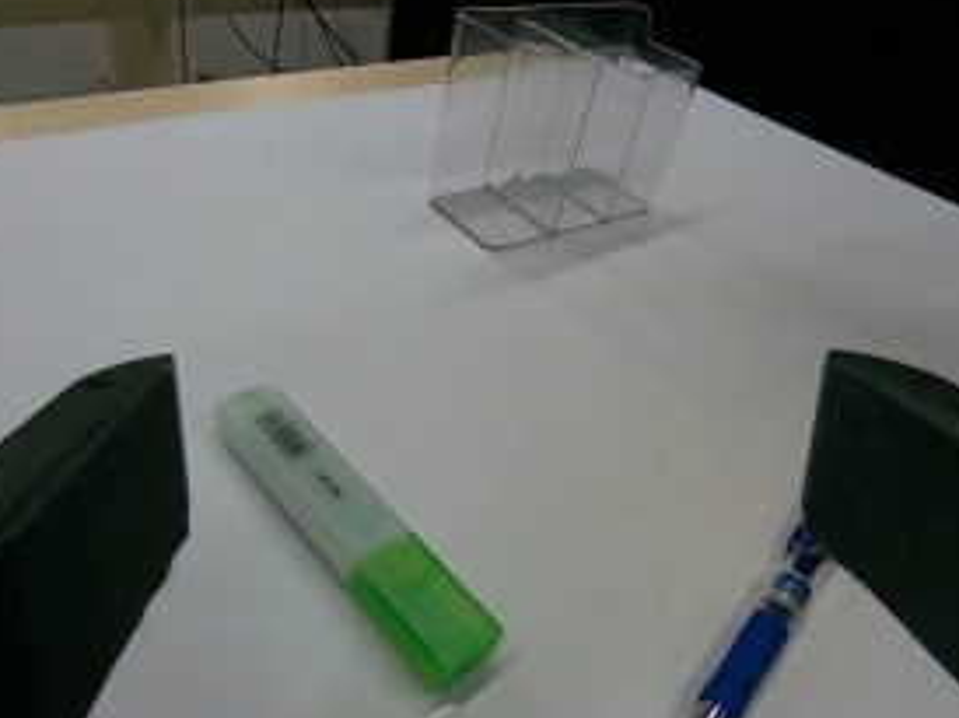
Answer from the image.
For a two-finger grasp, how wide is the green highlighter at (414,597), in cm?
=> 2.3
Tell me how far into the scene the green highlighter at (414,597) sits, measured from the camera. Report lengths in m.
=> 0.207
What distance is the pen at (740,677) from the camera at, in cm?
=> 20.7
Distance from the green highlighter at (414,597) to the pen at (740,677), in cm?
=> 9.2
